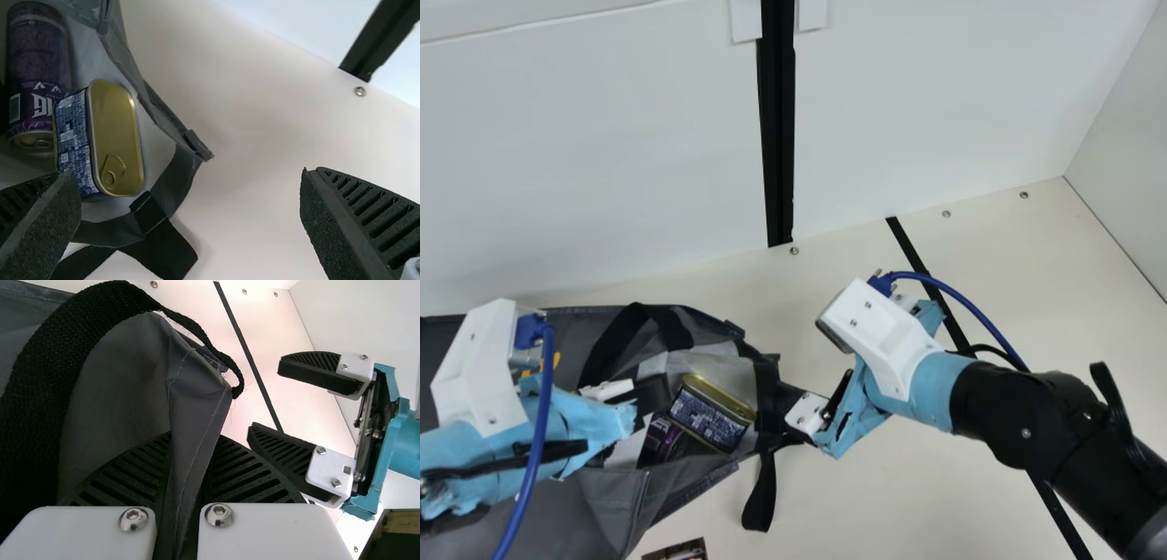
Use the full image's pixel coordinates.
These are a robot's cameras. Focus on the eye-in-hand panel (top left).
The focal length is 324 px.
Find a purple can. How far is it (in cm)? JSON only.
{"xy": [38, 75], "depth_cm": 28.9}
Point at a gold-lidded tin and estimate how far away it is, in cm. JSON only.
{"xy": [119, 138], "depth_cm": 28.3}
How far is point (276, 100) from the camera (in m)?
0.37
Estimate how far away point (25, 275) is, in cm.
7.8
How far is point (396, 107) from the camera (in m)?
0.38
